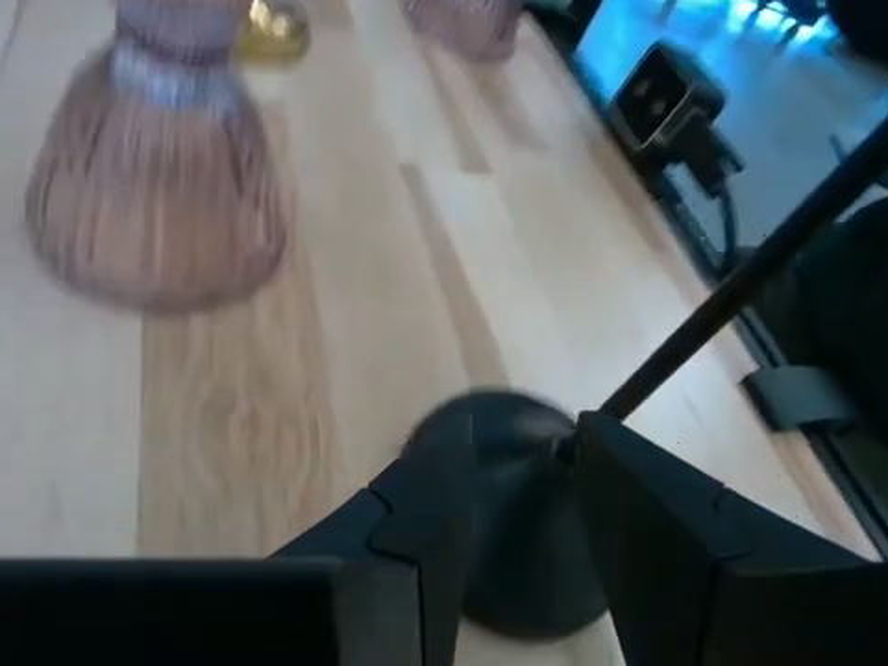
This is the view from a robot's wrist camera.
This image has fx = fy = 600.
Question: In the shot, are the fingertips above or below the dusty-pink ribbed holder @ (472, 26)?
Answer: below

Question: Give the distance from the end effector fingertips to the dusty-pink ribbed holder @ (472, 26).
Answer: 11.9 in

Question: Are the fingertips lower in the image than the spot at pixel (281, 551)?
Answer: no

